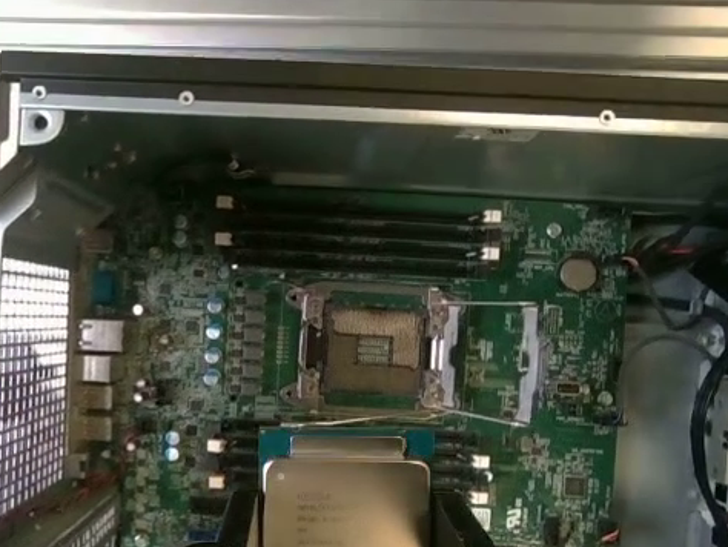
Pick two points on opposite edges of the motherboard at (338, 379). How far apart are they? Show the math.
Real size ≈ 30.2 cm
Endpoints: (85, 373), (616, 386)
Size in the image = √((616 − 85)² + (386 − 373)²) = 531 px
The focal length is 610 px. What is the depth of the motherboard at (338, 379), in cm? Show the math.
Depth = focal length × real size / size in the image = 610 × 30.2 / 531 = 34.7 cm
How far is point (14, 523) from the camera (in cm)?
26.0
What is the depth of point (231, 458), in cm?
34.8
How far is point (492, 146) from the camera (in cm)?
25.8
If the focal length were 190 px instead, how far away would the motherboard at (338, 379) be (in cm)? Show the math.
Depth = focal length × real size / size in the image = 190 × 30.2 / 531 = 10.8 cm
